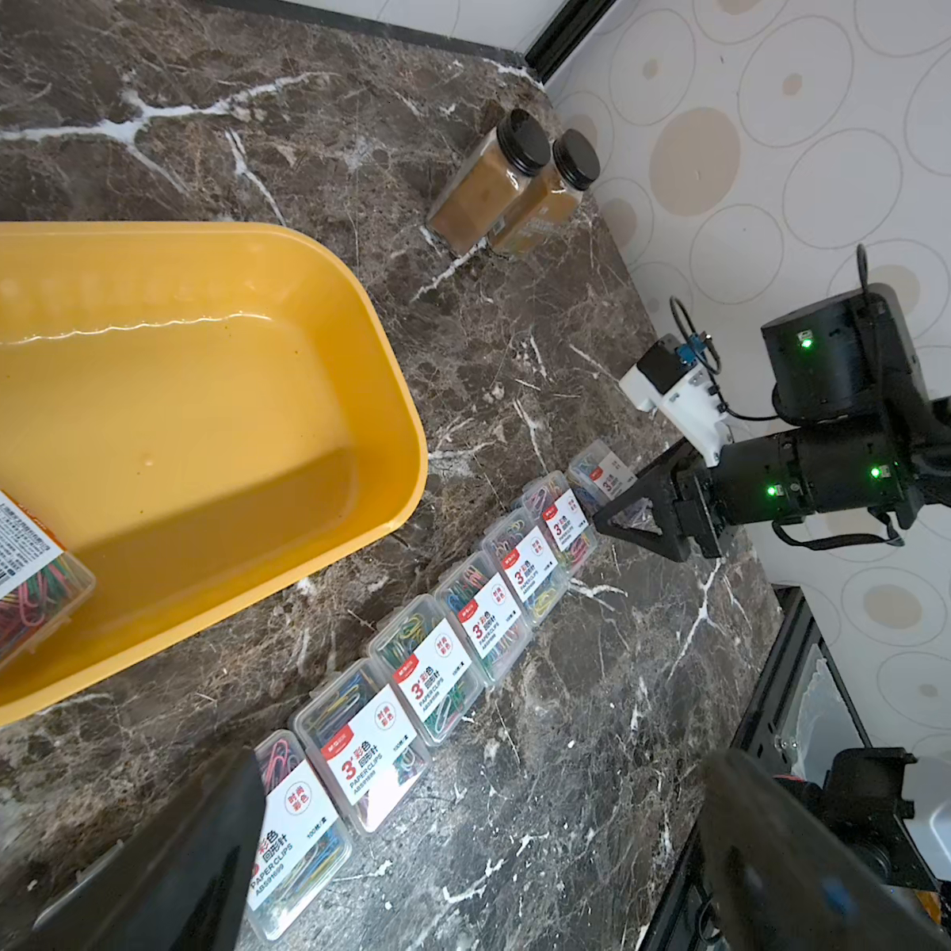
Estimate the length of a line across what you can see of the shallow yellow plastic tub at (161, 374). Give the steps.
Real size ≈ 17.2 cm
Edge pixels: (75, 224), (75, 691)
Apparent size = 691 − 224 = 467 px
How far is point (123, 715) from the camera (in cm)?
24.0
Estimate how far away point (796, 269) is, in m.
0.60
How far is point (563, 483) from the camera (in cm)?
43.9
